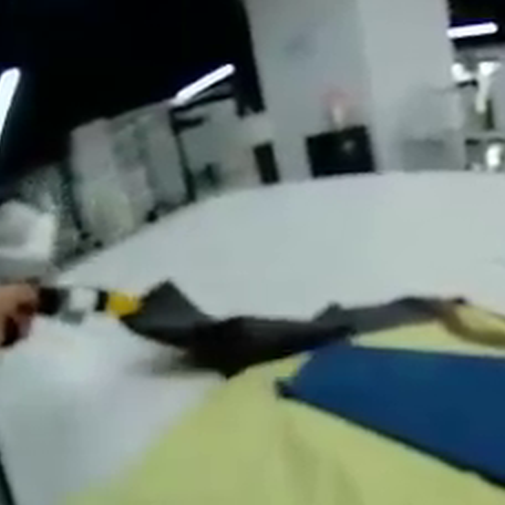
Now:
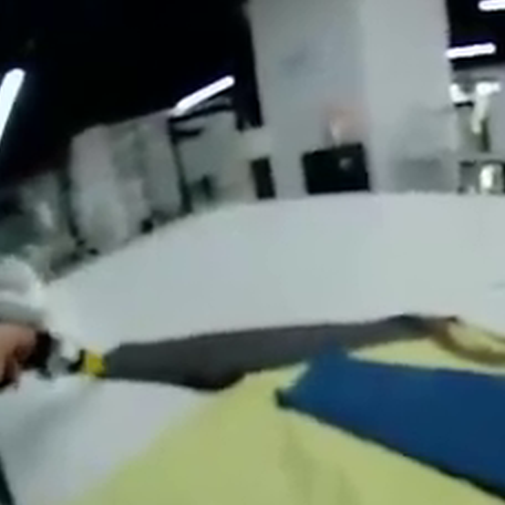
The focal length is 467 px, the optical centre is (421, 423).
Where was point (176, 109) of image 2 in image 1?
[176, 99]
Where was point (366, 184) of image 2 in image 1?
[370, 166]
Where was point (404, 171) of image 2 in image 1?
[409, 151]
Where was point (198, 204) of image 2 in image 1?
[202, 192]
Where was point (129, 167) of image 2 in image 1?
[131, 157]
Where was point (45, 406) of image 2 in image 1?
[47, 404]
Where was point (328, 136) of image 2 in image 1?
[331, 119]
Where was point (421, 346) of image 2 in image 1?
[429, 330]
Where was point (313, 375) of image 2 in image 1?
[315, 364]
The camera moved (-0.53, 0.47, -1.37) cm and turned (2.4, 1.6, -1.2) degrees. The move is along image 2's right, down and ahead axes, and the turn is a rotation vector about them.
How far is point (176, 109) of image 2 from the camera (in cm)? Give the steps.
Match in image 1: (176, 99)
Lens distortion: too large to triangulate
Depth ≈ 397.6 cm
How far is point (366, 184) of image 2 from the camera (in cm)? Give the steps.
Match in image 1: (370, 166)
Lens distortion: too large to triangulate
Depth ≈ 251.9 cm
